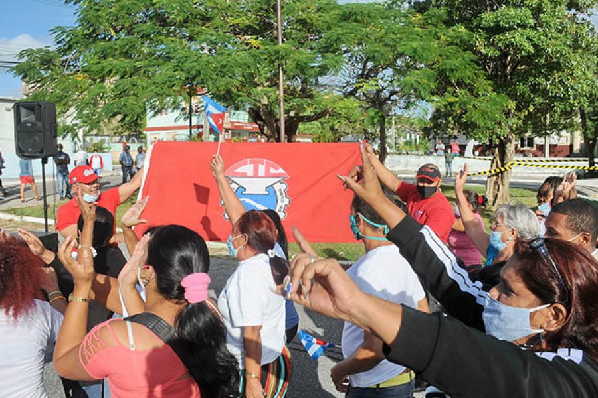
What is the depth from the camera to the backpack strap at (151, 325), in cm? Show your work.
Opposite edges: (124, 317), (170, 342)
Physical size across the line of sight ≈ 22.6 cm
Size in pixels = √((170 - 124)² + (342 - 317)²) = 52 px
Focal length ≈ 510 px
Distance = focal length × physical size / size in pixels = 510 × 22.6 / 52 = 221.7 cm
